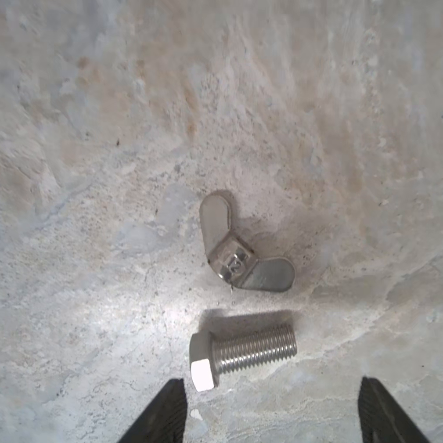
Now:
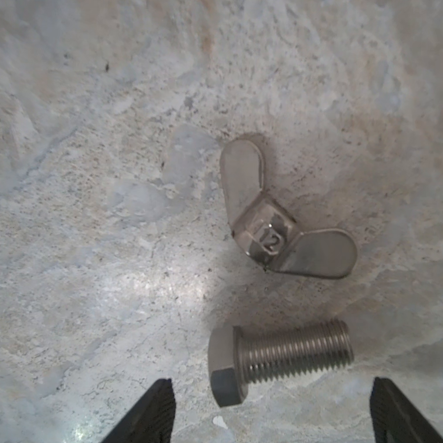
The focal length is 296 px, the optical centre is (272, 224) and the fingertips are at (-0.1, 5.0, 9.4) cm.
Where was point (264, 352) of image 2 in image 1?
[232, 350]
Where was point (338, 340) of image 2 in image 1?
[286, 339]
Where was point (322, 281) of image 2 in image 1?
[274, 295]
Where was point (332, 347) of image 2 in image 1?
[283, 345]
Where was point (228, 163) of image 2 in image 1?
[205, 211]
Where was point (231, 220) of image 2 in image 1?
[207, 251]
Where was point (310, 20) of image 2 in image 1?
[261, 118]
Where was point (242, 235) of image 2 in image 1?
[215, 262]
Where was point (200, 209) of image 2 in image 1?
[184, 243]
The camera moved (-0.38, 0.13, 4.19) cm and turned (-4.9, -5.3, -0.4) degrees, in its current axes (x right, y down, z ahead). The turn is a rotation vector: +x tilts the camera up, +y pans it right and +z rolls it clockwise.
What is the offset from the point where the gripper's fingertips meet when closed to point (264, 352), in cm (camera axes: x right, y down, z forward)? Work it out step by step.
Same point in image 1: (232, 350)
Lens distortion: small
Without the rotation = (232, 350) rotated by (4.9, 5.3, 0.4) degrees = (260, 320)
Parallax in y = 320 - 352 = -32 px
Pixels from centre = 320 - 224 = 96 px
Depth = (focal length · move down - pixels from centre · move ahead) / parallax = (296 · 0.13 - 96 · 4.19) / (-32) = (38.48 - 402.24) / (-32) = -363.76 / (-32) = 11.4 cm
Right of the camera ≈ -0.3 cm
Down from the camera ≈ 4.6 cm
From the fingertips = (right, down, depth) - fingertips = (-0.3, 4.6, 11.4) - (-0.1, 5.0, 9.4) = (-0.2, -0.4, 2.0) cm
Between the fingers? no
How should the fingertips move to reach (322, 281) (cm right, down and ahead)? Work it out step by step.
Same point in image 1: (274, 295)
Lens distortion: small
Without the rotation = (274, 295) rotated by (4.9, 5.3, 0.4) degrees = (301, 269)
Parallax in x = 301 - 322 = -21 px
Pixels from centre = 301 - 272 = 29 px
Depth = (focal length · move right - pixels from centre · move ahead) / parallax = (296 · (-0.38) - 29 · 4.19) / (-21) = (-112.48 - 121.51) / (-21) = -233.99 / (-21) = 11.1 cm
Right of the camera = (x - centre x) · depth / focal length = (322 - 272) · 11.1 / 296 = 1.9 cm
Down from the camera = (y - centre y) · depth / focal length = (281 - 224) · 11.1 / 296 = 2.1 cm
From the fingertips = (right, down, depth) - fingertips = (1.9, 2.1, 11.1) - (-0.1, 5.0, 9.4) = (2.0, -2.9, 1.7) cm
Between the fingers? no
